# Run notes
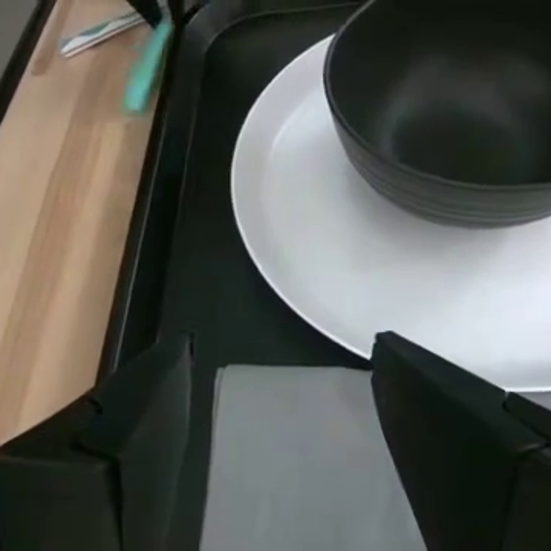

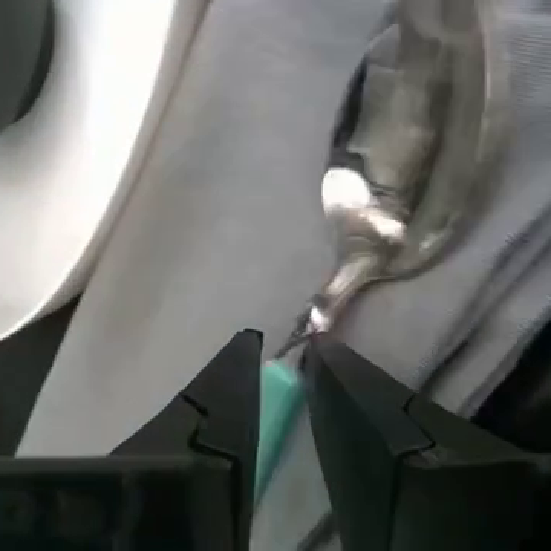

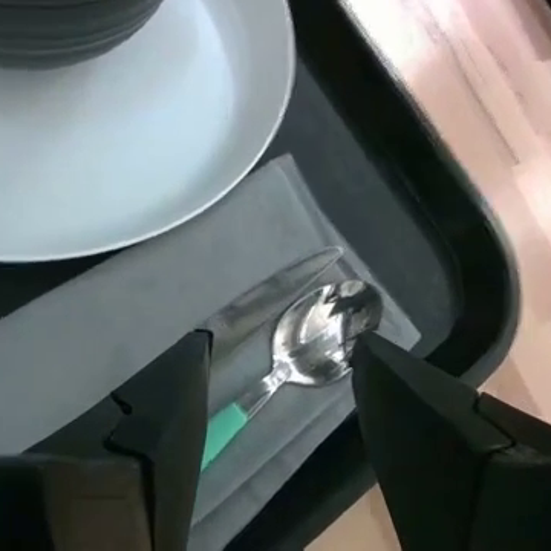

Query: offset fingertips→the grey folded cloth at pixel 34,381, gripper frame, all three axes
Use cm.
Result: 9.1 centimetres left, 4.9 centimetres down, 6.6 centimetres forward
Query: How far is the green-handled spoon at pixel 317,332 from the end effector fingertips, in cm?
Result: 12.7 centimetres
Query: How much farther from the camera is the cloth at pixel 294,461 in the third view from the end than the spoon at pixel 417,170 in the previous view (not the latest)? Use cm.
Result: 12.4 centimetres
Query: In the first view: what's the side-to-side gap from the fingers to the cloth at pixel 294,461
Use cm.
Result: 1.1 centimetres right
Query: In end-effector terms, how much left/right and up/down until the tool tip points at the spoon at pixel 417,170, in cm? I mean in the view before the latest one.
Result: 2.3 centimetres right, 4.0 centimetres up
